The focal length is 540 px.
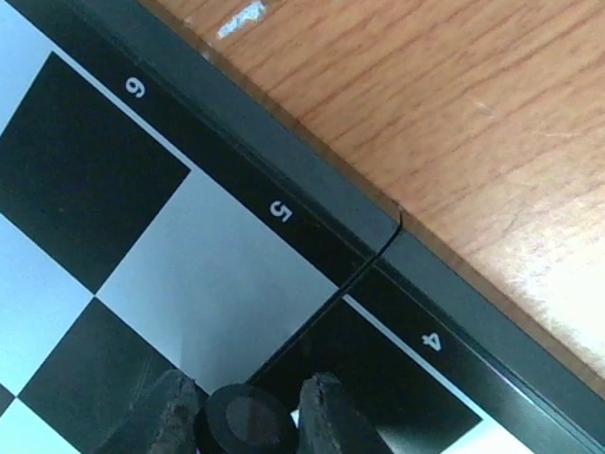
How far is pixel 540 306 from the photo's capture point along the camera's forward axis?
0.105 m

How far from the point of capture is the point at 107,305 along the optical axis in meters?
0.099

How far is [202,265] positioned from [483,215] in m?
0.051

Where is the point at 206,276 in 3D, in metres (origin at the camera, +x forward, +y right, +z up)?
(0.094, -0.017, -0.009)

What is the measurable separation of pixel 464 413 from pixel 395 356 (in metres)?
0.015

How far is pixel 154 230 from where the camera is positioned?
0.093m

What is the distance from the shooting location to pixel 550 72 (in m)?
0.094

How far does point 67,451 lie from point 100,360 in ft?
0.080

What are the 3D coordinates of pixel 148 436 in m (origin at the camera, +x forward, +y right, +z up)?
(0.064, -0.019, -0.025)

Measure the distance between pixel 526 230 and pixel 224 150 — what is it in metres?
0.056

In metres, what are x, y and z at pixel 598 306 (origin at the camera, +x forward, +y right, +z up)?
(0.103, 0.053, -0.014)

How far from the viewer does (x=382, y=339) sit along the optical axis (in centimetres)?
9.3

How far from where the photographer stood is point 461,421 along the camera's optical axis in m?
0.096

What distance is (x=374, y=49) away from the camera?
0.315 ft

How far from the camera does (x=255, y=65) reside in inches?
3.91

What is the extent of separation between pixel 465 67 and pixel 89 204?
0.230ft

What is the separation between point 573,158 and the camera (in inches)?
3.82

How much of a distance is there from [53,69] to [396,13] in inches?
2.36
